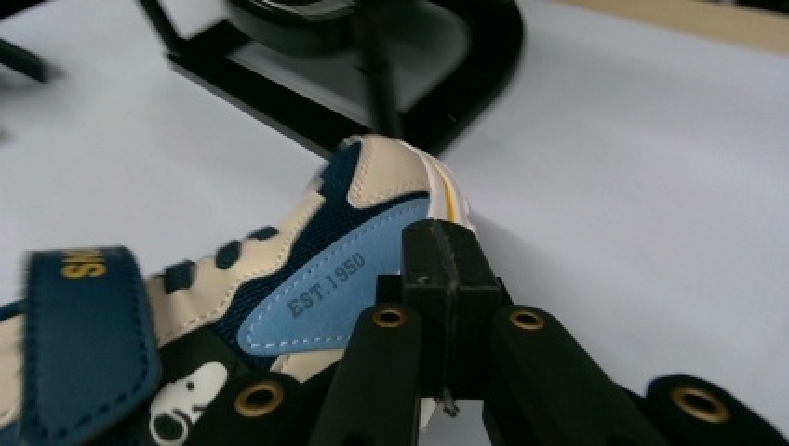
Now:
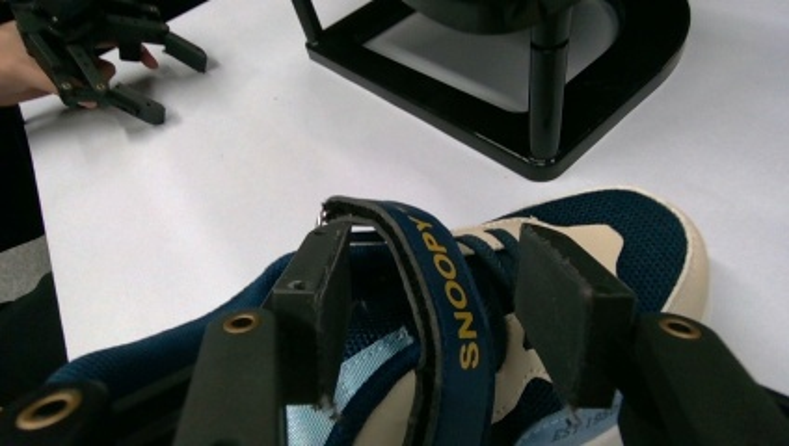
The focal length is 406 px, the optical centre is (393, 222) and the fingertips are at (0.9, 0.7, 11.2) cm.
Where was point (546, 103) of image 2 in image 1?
[382, 123]
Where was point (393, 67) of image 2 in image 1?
[257, 81]
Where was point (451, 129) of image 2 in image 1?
[310, 144]
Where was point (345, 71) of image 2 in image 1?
[206, 84]
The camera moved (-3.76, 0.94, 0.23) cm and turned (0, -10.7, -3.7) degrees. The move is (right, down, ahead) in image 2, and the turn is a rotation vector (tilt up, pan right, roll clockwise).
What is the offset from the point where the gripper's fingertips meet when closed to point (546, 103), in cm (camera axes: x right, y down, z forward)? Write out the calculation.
Match in image 1: (382, 123)
Lens distortion: small
Corrected for the turn = (382, 123) rotated by (0, 10.7, 3.7) degrees = (465, 124)
Shift in x = 465 - 546 = -81 px
Pixels from centre = 465 - 393 = 72 px
Depth = (focal length × move right - pixels from centre × move ahead) / shift = (406 × (-3.76) - 72 × 0.23) / (-81) = (-1526.56 - 16.56) / (-81) = -1543.12 / (-81) = 19.1 cm
Right of the camera = (x - centre x) × depth / focal length = (546 - 393) × 19.1 / 406 = 7.2 cm
Down from the camera = (y - centre y) × depth / focal length = (103 - 222) × 19.1 / 406 = -5.6 cm
From the fingertips = (right, down, depth) - fingertips = (7.2, -5.6, 19.1) - (0.9, 0.7, 11.2) = (6.3, -6.3, 7.9) cm
Is that point where the fingertips would close? no
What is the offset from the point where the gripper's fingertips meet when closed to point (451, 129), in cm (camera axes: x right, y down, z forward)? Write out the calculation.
Match in image 1: (310, 144)
Lens distortion: small
Corrected for the turn = (310, 144) rotated by (0, 10.7, 3.7) degrees = (392, 143)
Shift in x = 392 - 451 = -59 px
Pixels from centre = 392 - 393 = -1 px
Depth = (focal length × move right - pixels from centre × move ahead) / shift = (406 × (-3.76) - (-1) × 0.23) / (-59) = (-1526.56 - (-0.23)) / (-59) = -1526.33 / (-59) = 25.9 cm
Right of the camera = (x - centre x) × depth / focal length = (451 - 393) × 25.9 / 406 = 3.7 cm
Down from the camera = (y - centre y) × depth / focal length = (129 - 222) × 25.9 / 406 = -5.9 cm
From the fingertips = (right, down, depth) - fingertips = (3.7, -5.9, 25.9) - (0.9, 0.7, 11.2) = (2.8, -6.6, 14.7) cm
Is that point where the fingertips would close? no
